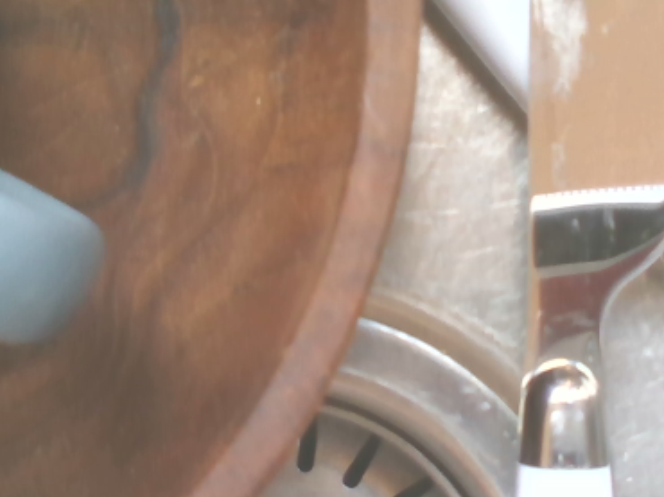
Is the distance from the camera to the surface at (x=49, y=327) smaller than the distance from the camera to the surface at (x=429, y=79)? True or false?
true
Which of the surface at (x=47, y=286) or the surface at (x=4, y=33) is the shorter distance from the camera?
the surface at (x=47, y=286)
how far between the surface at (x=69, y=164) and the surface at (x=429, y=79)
57 mm
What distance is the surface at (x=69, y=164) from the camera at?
166 mm
